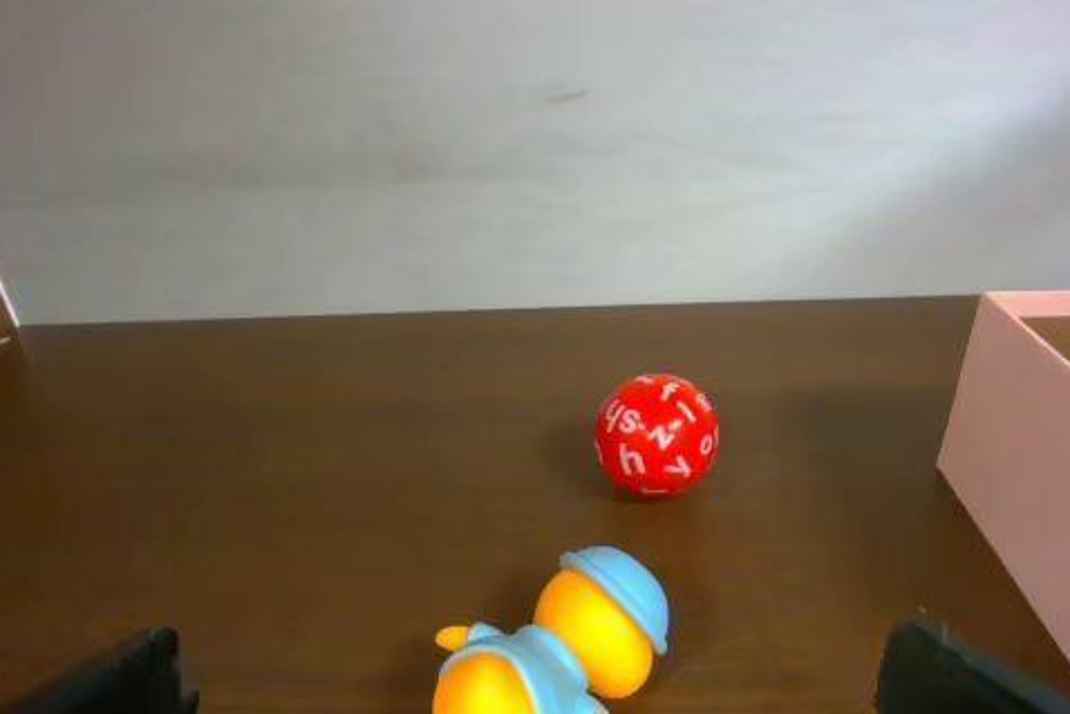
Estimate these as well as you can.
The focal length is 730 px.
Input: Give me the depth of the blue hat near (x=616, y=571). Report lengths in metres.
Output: around 0.284 m
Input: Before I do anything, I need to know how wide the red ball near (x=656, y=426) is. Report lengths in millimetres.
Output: around 62 mm
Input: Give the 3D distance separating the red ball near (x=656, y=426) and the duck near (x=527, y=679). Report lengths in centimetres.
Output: around 16.1 cm
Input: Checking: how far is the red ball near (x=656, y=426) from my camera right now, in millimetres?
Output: around 367 mm
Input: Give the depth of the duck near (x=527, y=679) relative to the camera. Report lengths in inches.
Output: around 9.5 in
